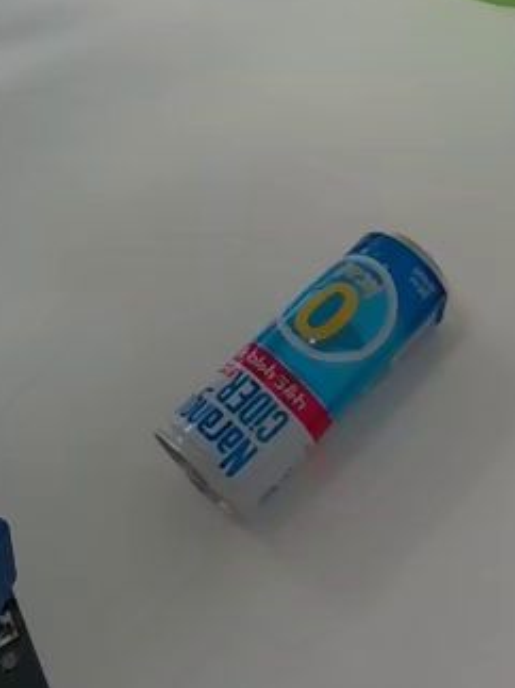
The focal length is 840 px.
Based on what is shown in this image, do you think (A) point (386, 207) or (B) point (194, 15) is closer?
(A) point (386, 207)

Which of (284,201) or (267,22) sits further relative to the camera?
(267,22)

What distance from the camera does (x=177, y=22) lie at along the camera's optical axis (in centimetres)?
53.6

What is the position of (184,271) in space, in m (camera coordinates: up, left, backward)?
(0.038, 0.037, -0.432)

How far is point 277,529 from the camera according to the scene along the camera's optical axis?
35.5 cm

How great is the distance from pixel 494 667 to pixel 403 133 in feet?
0.910

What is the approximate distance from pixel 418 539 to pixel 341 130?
0.234 metres

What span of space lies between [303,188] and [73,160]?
0.455ft

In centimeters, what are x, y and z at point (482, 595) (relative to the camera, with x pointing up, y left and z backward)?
(-9.8, -8.8, -32.6)

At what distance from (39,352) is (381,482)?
0.182 m

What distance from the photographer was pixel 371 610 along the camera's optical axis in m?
0.332

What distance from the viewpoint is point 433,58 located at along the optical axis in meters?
0.481

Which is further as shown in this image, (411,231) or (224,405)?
(411,231)

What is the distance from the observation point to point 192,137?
0.480 metres

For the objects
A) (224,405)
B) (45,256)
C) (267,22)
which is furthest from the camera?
(267,22)

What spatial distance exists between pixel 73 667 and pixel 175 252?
0.203 m

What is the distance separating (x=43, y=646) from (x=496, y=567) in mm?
184

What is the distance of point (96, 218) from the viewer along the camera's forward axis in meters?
0.462

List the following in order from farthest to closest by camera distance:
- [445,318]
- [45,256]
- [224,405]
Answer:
[45,256], [445,318], [224,405]

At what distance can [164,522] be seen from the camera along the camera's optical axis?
1.200ft

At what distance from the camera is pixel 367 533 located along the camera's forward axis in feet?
1.139

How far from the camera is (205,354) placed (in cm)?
40.5

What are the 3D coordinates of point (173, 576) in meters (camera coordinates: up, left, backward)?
(-0.095, 0.034, -0.354)
